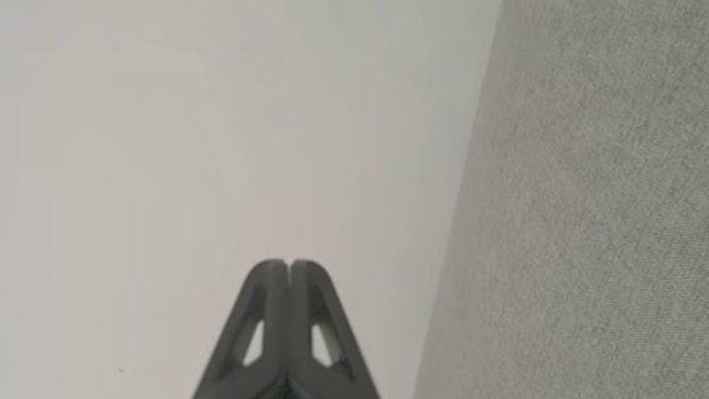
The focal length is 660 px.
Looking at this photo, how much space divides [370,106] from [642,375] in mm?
477

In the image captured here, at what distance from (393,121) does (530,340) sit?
0.40m

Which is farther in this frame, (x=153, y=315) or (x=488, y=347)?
(x=153, y=315)

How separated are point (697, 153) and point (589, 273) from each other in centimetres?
7.4

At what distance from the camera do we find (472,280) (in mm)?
406

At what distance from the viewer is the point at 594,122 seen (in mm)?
264

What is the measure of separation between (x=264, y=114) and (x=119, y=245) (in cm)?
22.3

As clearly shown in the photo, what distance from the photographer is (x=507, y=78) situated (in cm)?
36.9

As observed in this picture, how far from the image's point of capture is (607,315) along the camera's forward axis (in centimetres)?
25.1

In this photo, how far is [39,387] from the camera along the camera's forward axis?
770 millimetres

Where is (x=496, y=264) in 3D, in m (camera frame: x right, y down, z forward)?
(0.075, 0.035, 0.367)

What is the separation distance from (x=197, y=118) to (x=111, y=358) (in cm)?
31.9

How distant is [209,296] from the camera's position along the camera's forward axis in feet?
2.50

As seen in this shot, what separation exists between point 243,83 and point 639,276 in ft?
1.56

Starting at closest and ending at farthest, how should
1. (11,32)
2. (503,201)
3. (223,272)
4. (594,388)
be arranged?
1. (594,388)
2. (503,201)
3. (11,32)
4. (223,272)

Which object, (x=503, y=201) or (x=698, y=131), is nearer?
(x=698, y=131)

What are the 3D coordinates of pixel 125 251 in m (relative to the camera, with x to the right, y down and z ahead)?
(-0.257, 0.056, 0.712)

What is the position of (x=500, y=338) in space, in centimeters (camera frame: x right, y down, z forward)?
(7.6, 7.3, 35.5)

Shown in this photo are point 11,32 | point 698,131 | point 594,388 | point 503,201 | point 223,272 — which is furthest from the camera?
point 223,272

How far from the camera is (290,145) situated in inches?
26.87

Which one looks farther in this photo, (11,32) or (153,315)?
(153,315)

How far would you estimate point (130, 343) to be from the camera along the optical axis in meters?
0.75

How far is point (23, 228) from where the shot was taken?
0.68 metres
